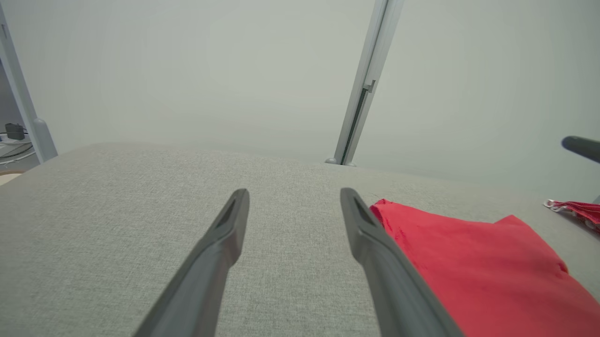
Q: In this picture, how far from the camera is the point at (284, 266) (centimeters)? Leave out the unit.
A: 21.7
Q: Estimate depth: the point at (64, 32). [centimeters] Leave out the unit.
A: 57.2
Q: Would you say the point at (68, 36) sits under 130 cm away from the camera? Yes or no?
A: yes
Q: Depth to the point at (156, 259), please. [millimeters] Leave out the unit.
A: 203
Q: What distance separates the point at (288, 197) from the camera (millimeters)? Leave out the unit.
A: 314
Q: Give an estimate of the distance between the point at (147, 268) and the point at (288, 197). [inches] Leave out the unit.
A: 6.9
